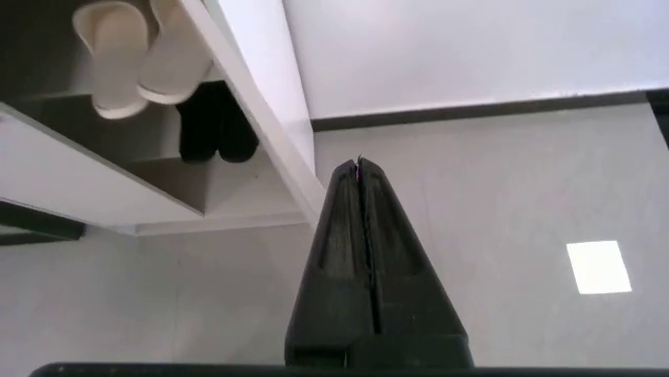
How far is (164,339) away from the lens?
41.22 inches

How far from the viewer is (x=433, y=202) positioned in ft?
3.657

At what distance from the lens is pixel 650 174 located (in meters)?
1.093

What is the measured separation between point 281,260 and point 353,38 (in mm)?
687

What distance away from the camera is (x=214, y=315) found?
1.061 m

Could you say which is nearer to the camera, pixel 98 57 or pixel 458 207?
pixel 98 57

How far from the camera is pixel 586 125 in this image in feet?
3.775

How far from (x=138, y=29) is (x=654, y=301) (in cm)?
146.5

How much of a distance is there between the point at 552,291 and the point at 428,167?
1.747 feet

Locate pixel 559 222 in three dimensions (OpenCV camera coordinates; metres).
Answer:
(0.724, 0.118, 1.076)

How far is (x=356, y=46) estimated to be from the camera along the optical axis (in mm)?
834

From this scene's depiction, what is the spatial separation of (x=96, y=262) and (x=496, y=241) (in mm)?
1300

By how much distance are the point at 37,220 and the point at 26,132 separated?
0.686 m

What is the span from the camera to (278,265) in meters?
1.090

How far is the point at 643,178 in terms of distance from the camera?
3.576ft

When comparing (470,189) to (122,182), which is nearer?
(122,182)

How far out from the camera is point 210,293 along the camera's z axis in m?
1.079

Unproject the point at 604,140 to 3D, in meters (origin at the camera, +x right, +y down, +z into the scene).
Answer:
(0.914, -0.149, 1.133)

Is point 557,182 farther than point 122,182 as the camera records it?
Yes

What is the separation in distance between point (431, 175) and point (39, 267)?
1.341m

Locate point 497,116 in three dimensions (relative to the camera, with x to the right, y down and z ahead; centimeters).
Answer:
(56.8, -23.7, 117.2)
